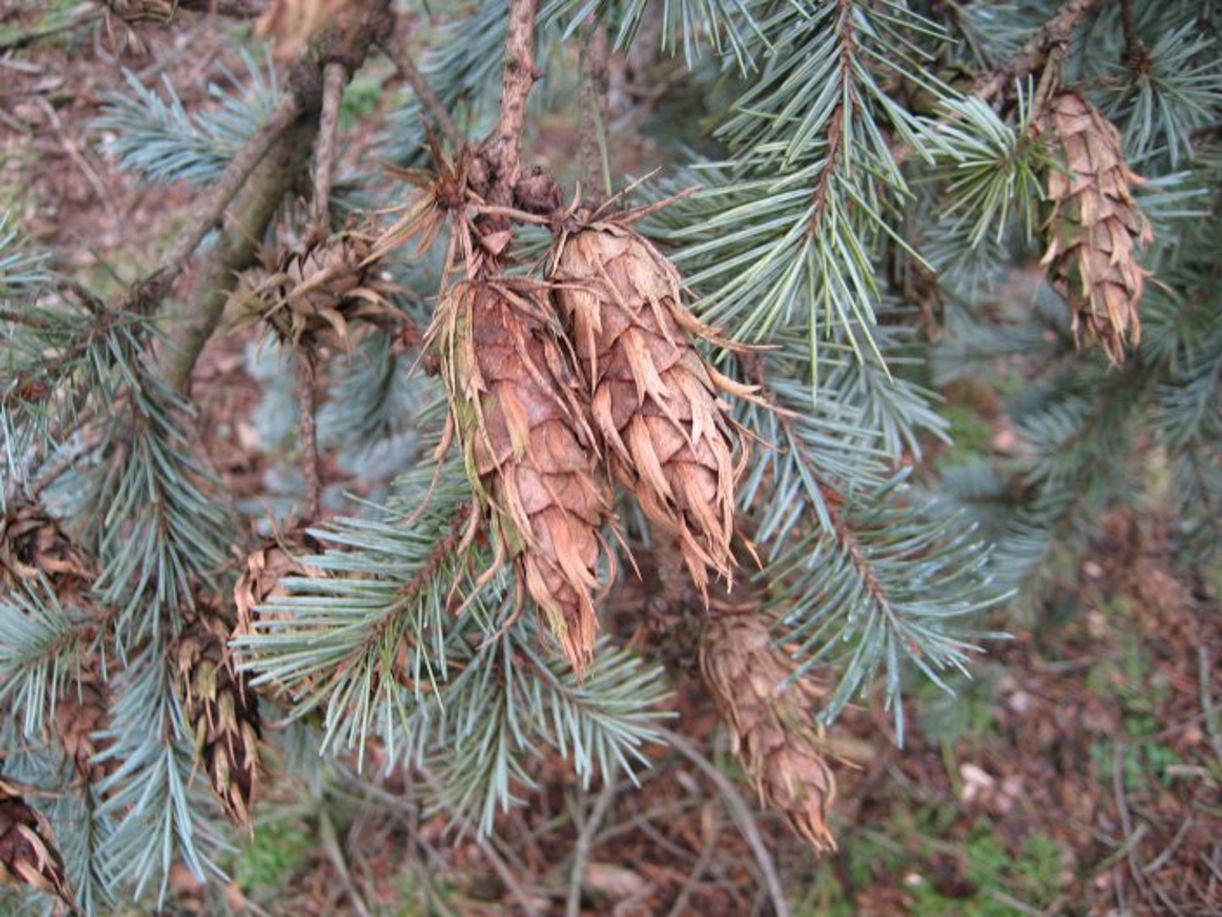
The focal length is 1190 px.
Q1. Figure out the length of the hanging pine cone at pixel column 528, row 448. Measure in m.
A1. My estimate is 0.062 m.

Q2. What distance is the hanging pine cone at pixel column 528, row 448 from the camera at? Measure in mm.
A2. I'd estimate 184 mm.

